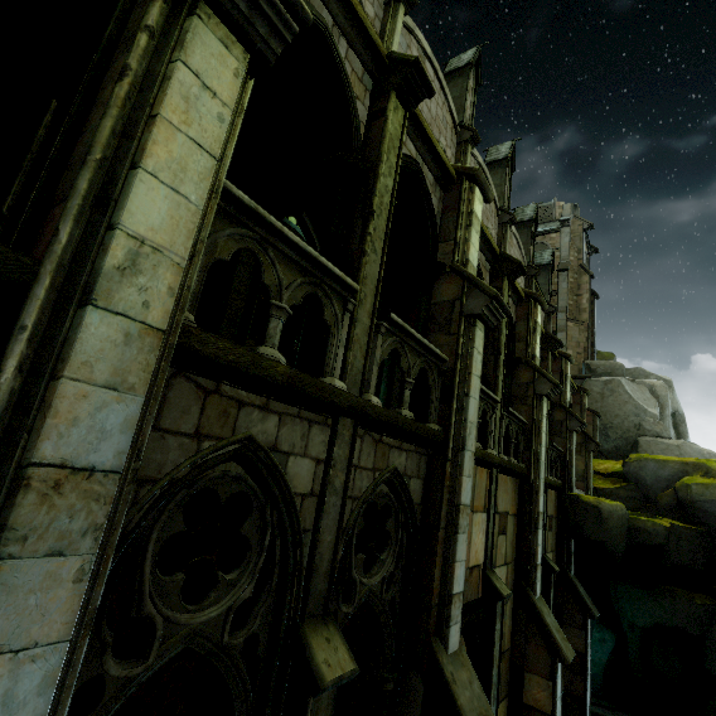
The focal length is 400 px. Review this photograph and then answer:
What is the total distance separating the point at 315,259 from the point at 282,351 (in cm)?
2684

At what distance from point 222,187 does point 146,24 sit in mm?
1113

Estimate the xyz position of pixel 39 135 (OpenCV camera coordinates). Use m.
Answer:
(-3.83, -2.67, 4.68)

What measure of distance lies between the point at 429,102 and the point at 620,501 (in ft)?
68.2

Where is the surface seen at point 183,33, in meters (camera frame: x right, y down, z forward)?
(-1.23, -2.27, 2.76)

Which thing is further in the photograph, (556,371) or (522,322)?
(556,371)

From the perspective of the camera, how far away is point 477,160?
19.0 metres

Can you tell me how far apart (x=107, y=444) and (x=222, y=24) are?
3118 millimetres

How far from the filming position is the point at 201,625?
3429mm

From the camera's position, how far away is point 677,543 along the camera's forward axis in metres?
17.4

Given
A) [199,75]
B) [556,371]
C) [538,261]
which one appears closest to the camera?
[199,75]

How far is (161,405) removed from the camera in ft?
10.1

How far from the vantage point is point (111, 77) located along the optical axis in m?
2.94

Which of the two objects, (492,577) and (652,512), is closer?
(492,577)

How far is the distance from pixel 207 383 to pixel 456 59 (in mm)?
21452

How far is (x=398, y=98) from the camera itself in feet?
20.4

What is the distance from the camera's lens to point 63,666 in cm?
213

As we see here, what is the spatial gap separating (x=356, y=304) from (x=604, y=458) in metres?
27.0

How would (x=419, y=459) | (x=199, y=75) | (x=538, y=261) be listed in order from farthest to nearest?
(x=538, y=261), (x=419, y=459), (x=199, y=75)

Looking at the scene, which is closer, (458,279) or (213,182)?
(213,182)

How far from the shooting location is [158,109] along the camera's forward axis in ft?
8.45

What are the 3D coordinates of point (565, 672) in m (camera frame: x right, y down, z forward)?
(7.23, 11.01, 14.51)

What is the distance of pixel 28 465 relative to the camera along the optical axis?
6.47 ft
